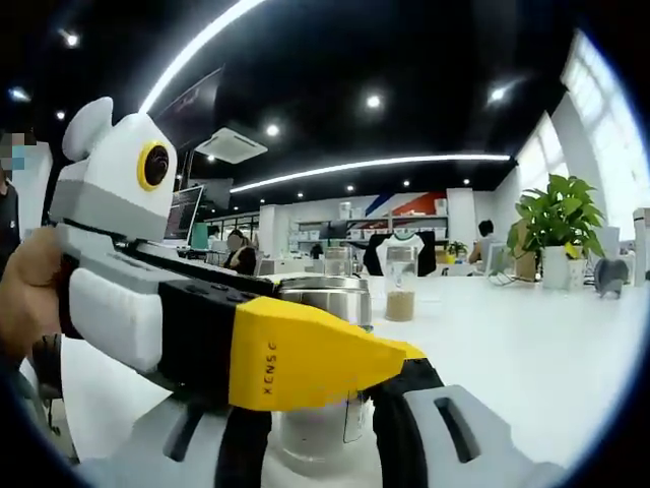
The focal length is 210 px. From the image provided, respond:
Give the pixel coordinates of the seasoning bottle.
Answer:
(317,431)

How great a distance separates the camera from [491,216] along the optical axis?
12.571ft

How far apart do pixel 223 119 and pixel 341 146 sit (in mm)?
2154

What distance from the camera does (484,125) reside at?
233.4 cm

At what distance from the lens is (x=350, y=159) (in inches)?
164.20

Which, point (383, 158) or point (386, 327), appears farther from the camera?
point (383, 158)

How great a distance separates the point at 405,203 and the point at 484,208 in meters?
2.058

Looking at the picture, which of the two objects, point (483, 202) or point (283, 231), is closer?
point (483, 202)

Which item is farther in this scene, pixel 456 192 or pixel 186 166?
pixel 456 192

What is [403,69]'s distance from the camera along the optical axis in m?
1.727

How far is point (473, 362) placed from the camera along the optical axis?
0.150 metres

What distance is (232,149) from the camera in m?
3.039

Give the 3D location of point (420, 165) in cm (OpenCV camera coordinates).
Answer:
(217.6, -174.6, 415.9)

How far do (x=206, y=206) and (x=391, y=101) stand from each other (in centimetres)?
265.6

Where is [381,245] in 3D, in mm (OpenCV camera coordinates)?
(368, 7, 1306)

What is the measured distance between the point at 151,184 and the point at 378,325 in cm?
32.3

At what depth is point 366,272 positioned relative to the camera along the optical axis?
1.297 m

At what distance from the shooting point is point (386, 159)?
11.947ft
